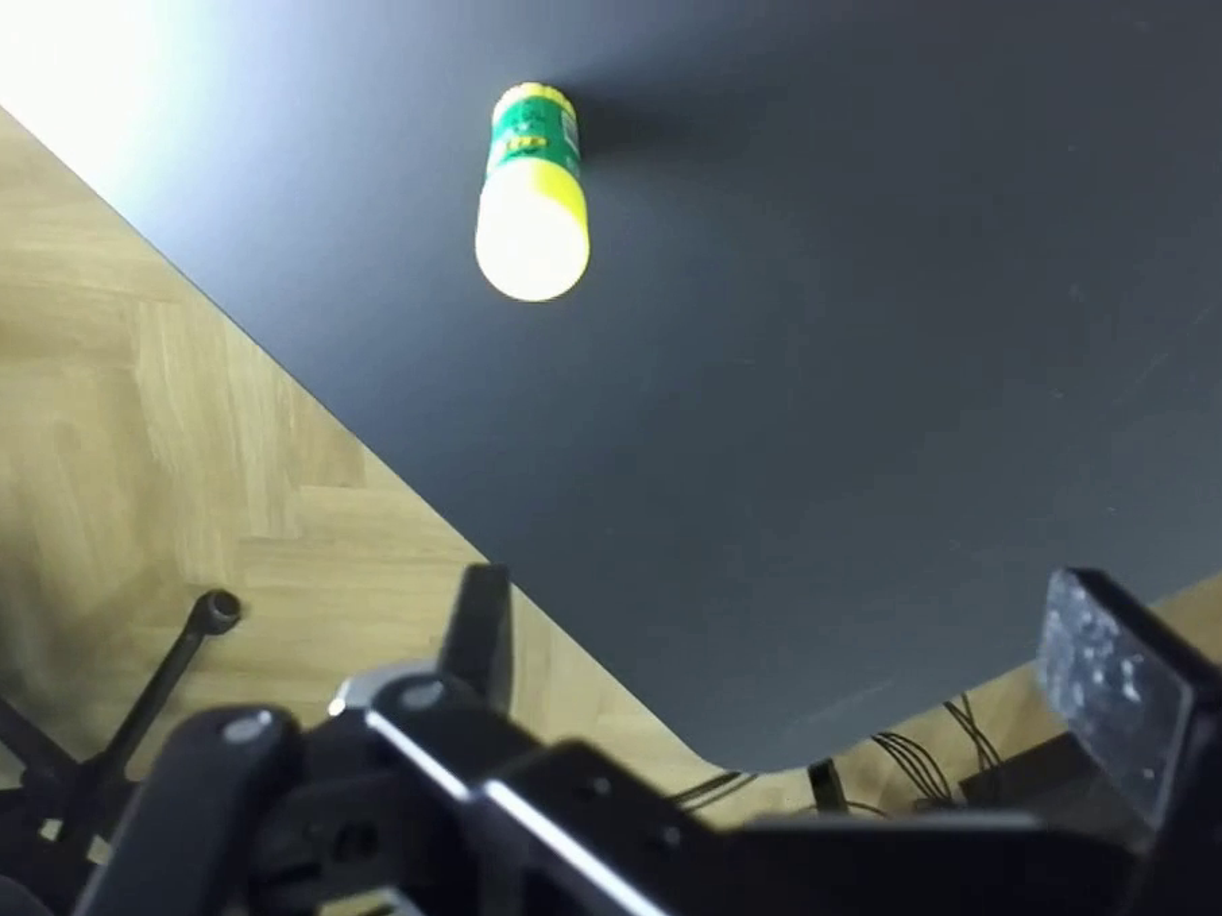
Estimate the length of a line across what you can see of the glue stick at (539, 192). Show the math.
Actual size ≈ 2.8 cm
Edge pixels: (482, 192), (583, 192)
Size in pixels = 583 - 482 = 101 px
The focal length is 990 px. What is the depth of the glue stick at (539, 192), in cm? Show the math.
Distance from the camera = focal length · actual size / size in pixels = 990 · 2.8 / 101 = 27.4 cm
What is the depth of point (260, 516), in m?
1.384
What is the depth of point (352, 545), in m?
1.422
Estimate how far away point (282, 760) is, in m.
0.103
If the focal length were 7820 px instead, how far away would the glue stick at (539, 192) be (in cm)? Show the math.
Distance from the camera = focal length · actual size / size in pixels = 7820 · 2.8 / 101 = 216.8 cm
